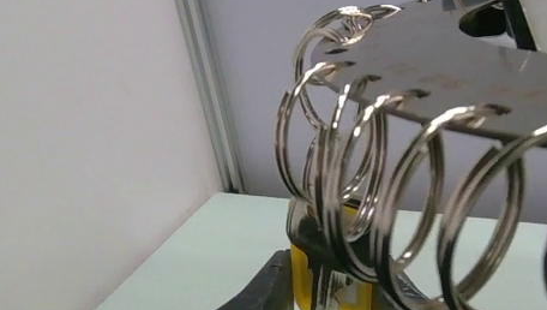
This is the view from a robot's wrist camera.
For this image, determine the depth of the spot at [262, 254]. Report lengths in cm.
I'd say 68.5 centimeters.
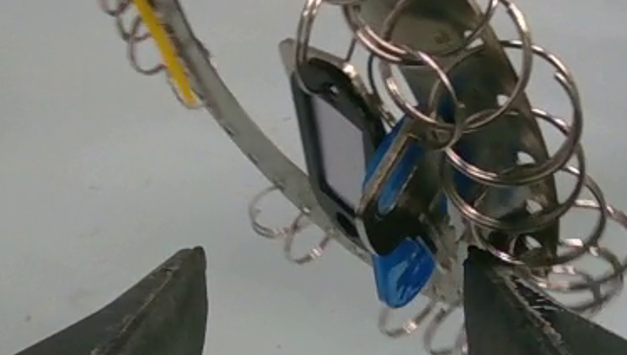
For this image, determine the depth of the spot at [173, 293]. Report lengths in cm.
I'd say 11.9 centimeters.
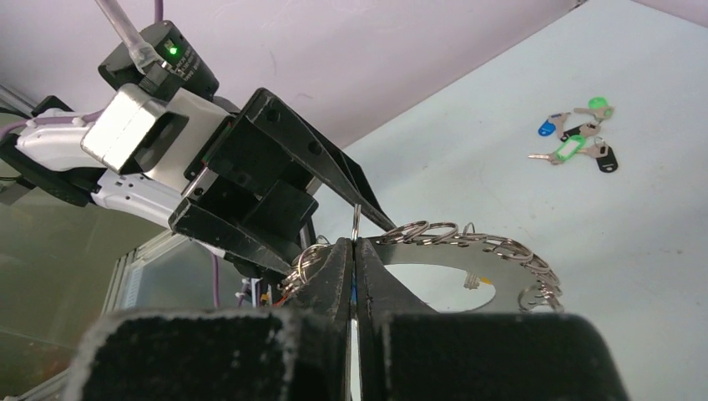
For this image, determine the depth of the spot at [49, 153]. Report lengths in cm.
I'd say 42.1 centimeters.
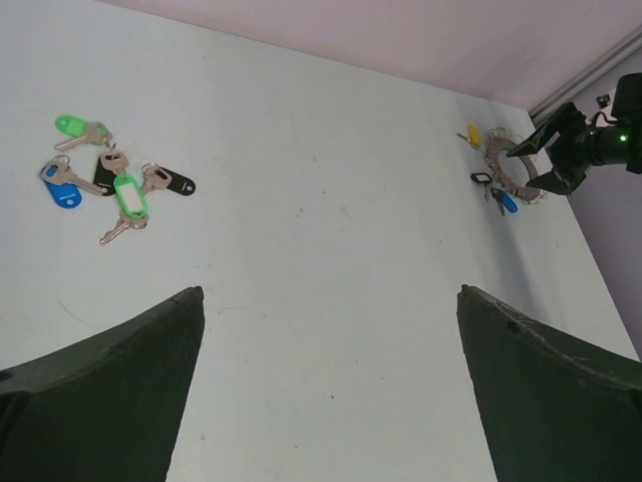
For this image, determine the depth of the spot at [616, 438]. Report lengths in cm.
I'd say 6.4 centimeters.
